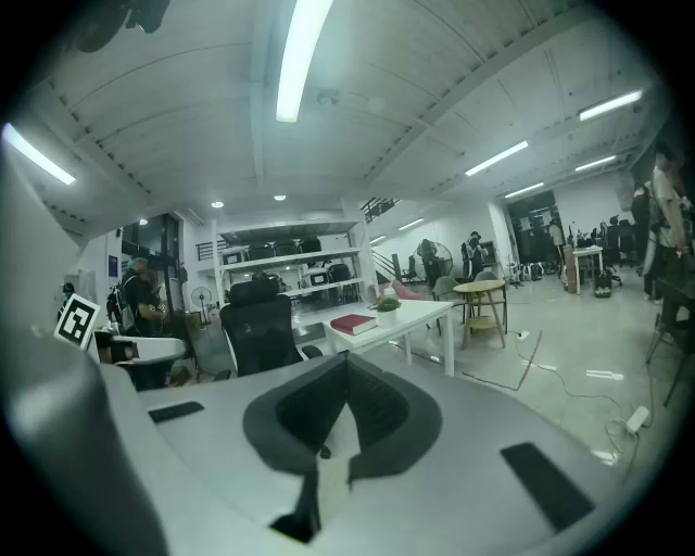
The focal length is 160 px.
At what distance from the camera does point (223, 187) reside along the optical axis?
2.04 meters

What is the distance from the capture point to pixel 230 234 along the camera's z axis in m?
1.70

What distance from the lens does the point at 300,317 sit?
7.257ft

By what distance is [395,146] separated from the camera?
1991 millimetres

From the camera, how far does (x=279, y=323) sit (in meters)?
1.13

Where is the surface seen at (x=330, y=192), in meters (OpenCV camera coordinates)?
(-0.290, -1.485, 2.737)

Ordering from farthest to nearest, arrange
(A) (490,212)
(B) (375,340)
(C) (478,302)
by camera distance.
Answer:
(A) (490,212) > (C) (478,302) > (B) (375,340)

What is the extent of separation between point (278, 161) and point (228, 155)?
0.69 m

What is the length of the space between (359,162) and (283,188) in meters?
1.33

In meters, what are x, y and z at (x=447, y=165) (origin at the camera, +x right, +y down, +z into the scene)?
(1.988, -2.171, 2.566)

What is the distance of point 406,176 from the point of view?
2.95 metres

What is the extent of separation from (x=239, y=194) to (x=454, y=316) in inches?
168.94

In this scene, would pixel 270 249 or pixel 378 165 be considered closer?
pixel 270 249

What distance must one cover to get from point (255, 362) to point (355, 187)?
3044 millimetres

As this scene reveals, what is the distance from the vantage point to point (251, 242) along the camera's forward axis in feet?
7.30

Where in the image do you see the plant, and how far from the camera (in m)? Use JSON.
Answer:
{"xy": [386, 306], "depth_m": 0.805}

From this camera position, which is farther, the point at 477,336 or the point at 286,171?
the point at 286,171

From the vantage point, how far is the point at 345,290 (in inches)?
202.34
